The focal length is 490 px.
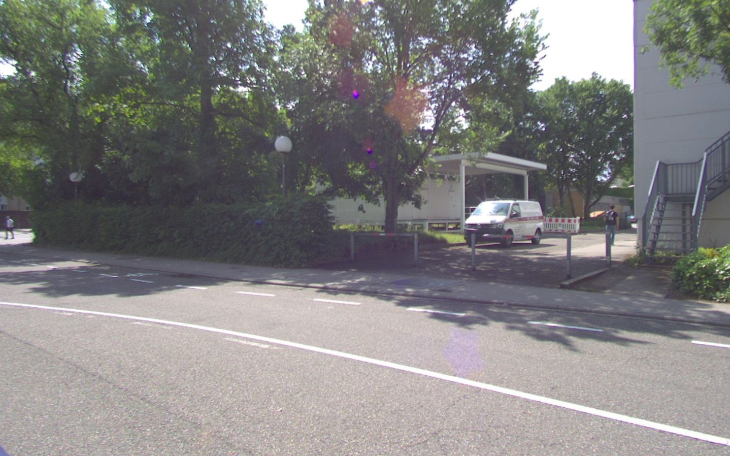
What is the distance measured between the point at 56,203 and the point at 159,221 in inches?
461

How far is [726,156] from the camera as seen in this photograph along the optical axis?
12884 mm

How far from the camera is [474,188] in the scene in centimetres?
4379

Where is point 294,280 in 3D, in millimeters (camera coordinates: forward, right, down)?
(11825, -1662, 1222)

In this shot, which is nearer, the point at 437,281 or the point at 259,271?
the point at 437,281

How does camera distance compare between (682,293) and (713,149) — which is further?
(713,149)

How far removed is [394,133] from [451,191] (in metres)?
22.4

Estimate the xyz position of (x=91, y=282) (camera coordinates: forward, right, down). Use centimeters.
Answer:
(1238, -672, 129)

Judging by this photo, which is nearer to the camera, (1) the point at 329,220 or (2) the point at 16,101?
(1) the point at 329,220

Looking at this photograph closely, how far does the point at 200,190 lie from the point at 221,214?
16.8 ft

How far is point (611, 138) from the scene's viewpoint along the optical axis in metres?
39.9

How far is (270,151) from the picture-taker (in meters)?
18.4

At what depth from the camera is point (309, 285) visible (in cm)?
1098

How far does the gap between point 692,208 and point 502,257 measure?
5589mm

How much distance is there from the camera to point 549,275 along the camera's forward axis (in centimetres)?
1154

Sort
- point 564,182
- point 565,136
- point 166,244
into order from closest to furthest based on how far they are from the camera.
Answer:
point 166,244 → point 565,136 → point 564,182

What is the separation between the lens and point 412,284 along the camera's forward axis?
10.6 m

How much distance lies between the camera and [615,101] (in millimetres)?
40879

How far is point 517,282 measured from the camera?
34.5 feet

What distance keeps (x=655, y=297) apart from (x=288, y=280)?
7626 mm

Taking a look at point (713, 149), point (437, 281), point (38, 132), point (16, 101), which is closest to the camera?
point (437, 281)

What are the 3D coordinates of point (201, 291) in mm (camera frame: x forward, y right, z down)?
(10581, -3454, 1291)

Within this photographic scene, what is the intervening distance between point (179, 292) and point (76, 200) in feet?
64.0
